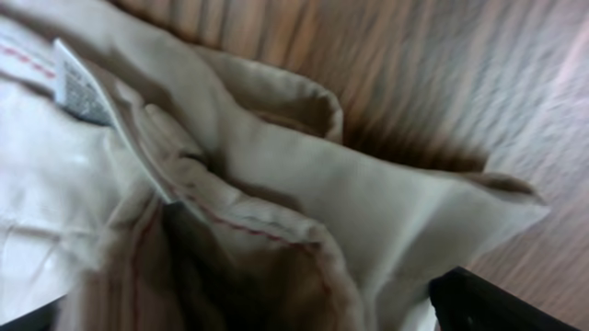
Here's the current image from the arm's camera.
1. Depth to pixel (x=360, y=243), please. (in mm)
91 mm
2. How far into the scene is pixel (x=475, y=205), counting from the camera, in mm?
81 mm
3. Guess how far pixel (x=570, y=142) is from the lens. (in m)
0.077 m
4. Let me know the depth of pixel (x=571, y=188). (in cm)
8.2 cm
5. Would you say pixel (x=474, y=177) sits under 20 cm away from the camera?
yes
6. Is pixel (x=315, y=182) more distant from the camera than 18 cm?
no
